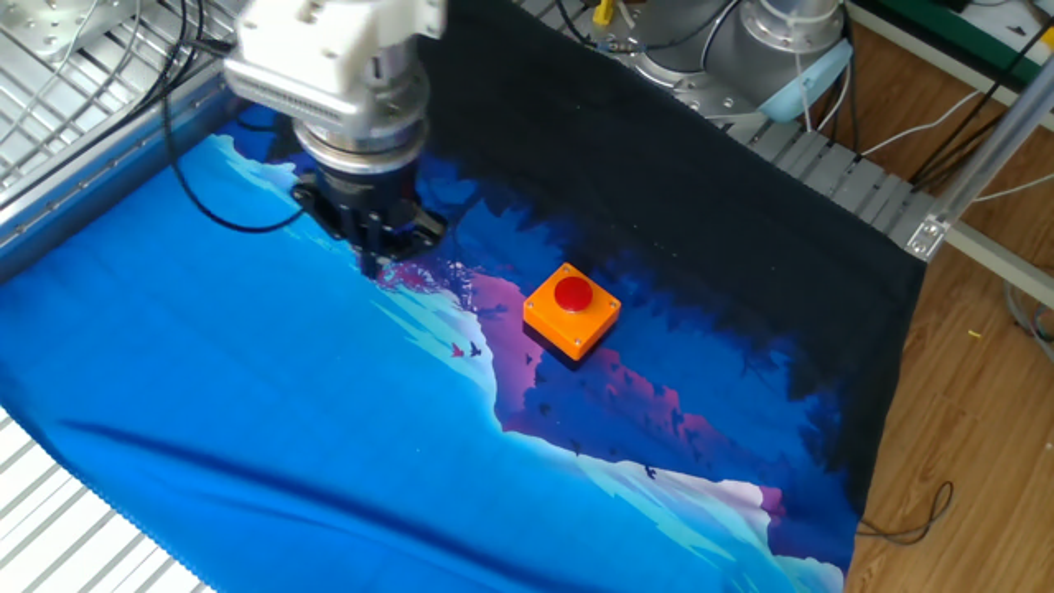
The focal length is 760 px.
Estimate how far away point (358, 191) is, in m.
0.525
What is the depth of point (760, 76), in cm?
87.3
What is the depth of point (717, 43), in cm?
89.9
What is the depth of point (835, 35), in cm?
82.7
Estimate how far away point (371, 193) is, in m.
0.528
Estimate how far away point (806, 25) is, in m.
0.802
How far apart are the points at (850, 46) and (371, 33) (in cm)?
64.4
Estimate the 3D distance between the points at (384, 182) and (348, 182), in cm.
2.4
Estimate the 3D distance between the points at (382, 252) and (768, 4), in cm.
49.8
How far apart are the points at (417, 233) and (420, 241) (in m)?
0.007
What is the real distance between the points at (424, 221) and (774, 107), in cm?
50.4
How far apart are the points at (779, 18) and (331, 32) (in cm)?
56.1
